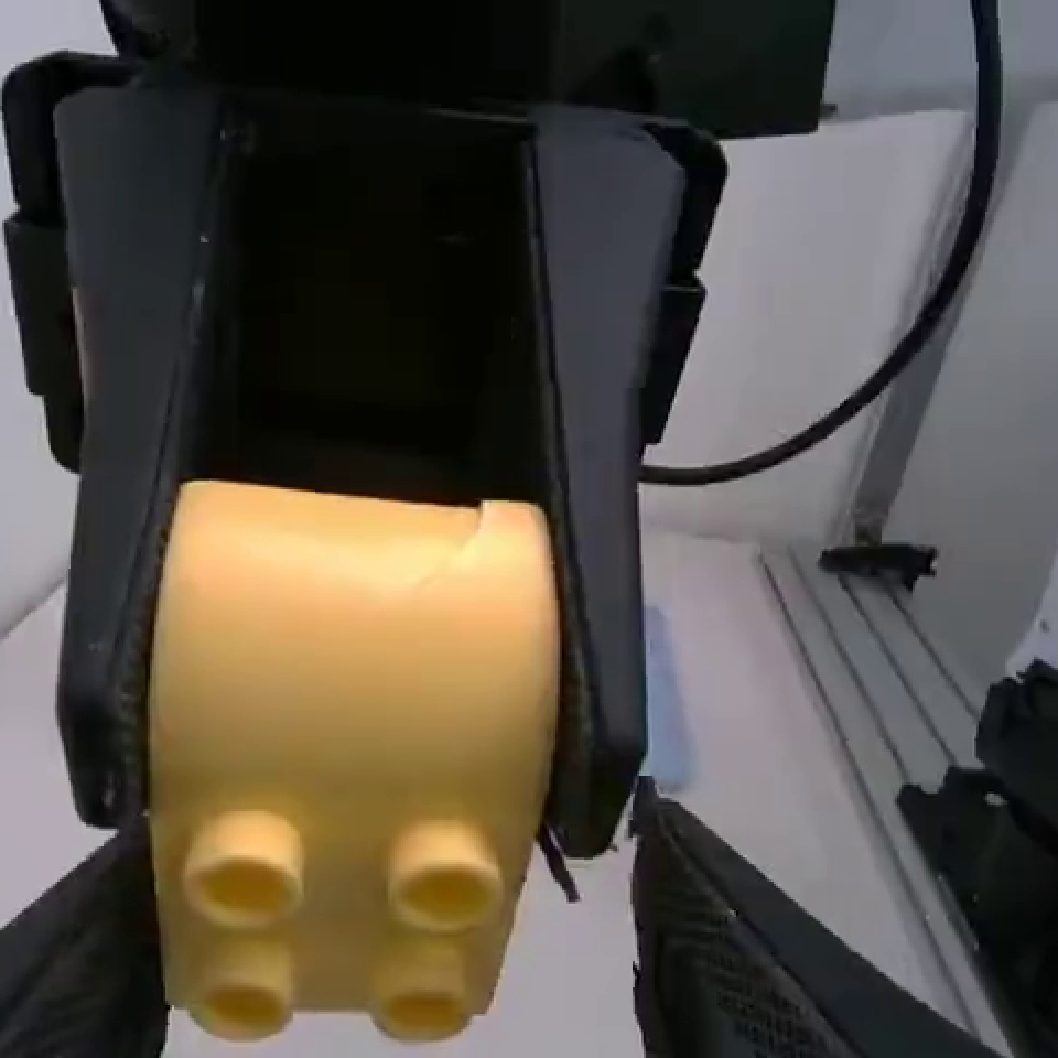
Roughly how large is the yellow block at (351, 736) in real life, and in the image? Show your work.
Actual size ≈ 4.7 cm
Edges: (333, 1010), (367, 498)
Size in the image = √((367 − 333)² + (1010 − 498)²) = 513 px
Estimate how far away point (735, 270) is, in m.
0.839
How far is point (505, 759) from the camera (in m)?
0.066
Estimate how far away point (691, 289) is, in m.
0.134
